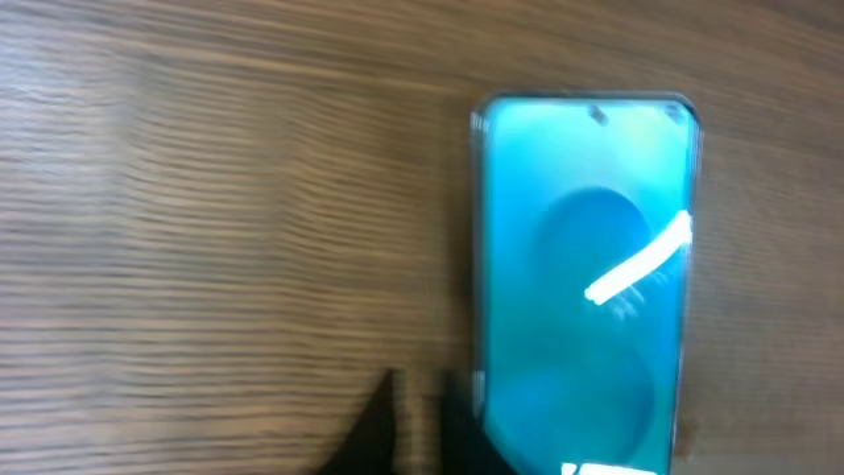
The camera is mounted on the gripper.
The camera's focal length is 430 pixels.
the phone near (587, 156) from gripper fingertips (centimetres): 7.8
